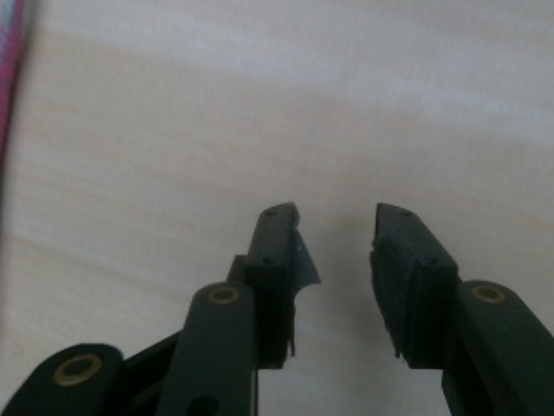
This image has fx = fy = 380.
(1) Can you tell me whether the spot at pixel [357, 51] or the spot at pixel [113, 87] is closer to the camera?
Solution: spot at pixel [357, 51]
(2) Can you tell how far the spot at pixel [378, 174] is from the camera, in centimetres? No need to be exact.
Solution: 12
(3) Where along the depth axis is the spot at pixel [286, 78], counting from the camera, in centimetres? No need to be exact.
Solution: 13
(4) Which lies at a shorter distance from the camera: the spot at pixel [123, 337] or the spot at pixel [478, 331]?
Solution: spot at pixel [478, 331]
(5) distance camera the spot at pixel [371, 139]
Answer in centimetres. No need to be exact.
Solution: 12
